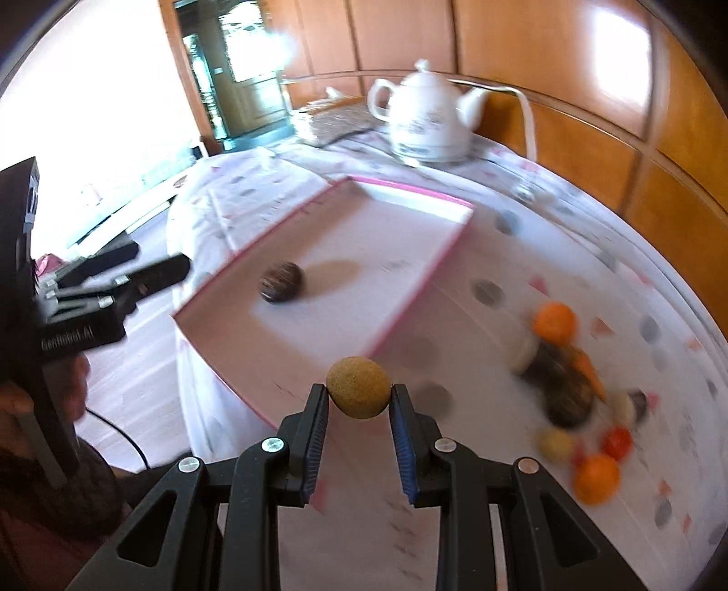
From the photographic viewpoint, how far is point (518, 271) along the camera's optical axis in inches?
10.05

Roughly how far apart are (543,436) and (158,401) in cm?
112.6

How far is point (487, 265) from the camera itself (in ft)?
0.87

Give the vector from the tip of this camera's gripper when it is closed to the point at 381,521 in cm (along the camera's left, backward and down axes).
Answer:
(-1.4, -1.6, 9.6)

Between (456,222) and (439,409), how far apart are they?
8.71 inches

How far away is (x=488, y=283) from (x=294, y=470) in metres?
0.24

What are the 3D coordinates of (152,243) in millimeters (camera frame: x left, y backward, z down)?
(1476, -1564, -527)

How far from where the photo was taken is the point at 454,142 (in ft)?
1.25

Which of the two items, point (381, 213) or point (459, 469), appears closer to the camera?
point (459, 469)

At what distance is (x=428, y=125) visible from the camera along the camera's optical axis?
1.179 feet

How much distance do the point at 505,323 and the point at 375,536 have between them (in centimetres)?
20.0

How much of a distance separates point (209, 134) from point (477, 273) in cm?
272.4

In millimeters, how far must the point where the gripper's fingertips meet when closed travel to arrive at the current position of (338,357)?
93

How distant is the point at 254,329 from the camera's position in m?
0.25

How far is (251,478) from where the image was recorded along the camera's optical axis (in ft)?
0.19

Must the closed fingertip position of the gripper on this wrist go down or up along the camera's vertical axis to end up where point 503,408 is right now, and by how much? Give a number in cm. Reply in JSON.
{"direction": "down", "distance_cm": 3.2}

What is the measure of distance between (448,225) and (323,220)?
158 millimetres

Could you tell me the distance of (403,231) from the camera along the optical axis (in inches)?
12.12

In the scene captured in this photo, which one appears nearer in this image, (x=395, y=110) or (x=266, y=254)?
(x=266, y=254)

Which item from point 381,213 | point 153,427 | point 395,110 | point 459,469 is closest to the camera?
point 459,469

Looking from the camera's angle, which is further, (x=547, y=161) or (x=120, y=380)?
(x=120, y=380)

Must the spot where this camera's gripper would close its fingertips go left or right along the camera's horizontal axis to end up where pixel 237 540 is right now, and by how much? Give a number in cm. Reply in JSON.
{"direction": "left", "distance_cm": 2.5}

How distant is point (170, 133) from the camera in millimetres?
1591

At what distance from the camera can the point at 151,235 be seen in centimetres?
165.2

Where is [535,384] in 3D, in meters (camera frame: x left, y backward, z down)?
(-0.138, -0.182, 0.053)

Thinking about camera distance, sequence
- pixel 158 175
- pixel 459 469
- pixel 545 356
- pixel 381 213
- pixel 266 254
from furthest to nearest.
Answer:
pixel 158 175, pixel 381 213, pixel 266 254, pixel 545 356, pixel 459 469

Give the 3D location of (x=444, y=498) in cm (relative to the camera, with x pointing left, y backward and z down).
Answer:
(-2.3, -6.1, 4.8)
